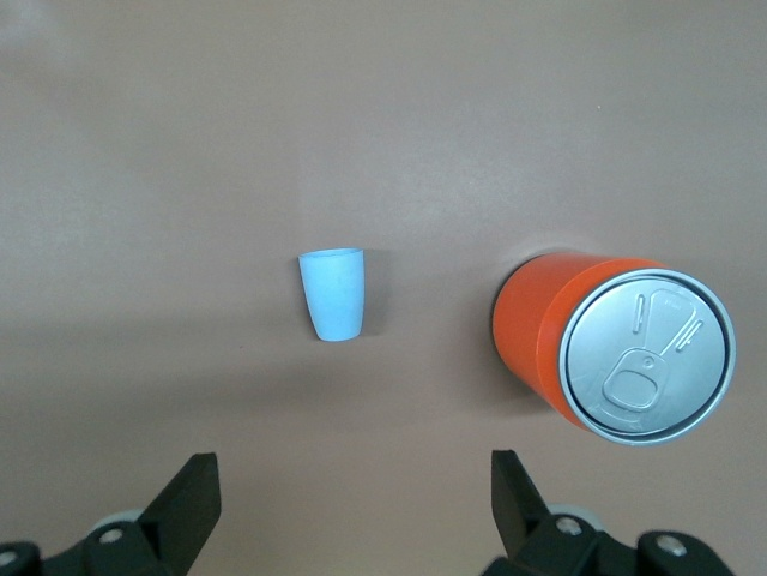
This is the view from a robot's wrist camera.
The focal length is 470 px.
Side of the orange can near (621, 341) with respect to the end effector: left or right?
right

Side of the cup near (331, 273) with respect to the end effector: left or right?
left

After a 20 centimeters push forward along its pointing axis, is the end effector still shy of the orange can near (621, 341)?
Yep.

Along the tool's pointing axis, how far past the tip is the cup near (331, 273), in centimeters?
38.5

